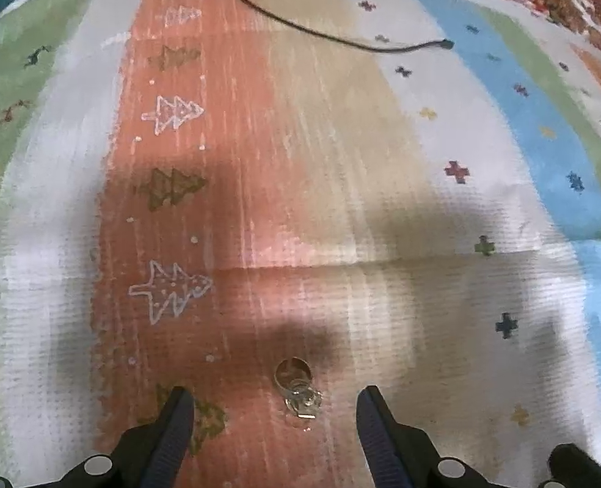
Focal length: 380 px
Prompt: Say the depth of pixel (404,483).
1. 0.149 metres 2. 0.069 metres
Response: 2

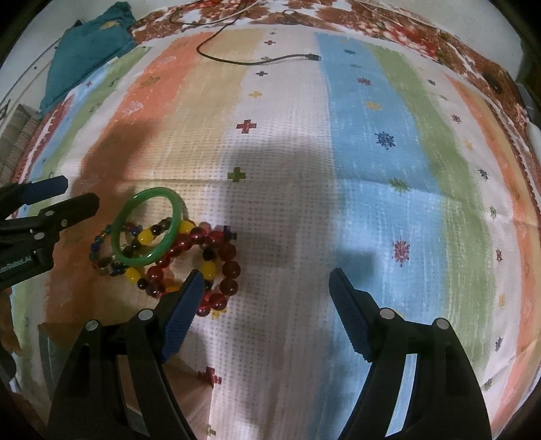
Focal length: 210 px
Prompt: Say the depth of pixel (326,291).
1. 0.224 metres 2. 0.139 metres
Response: 2

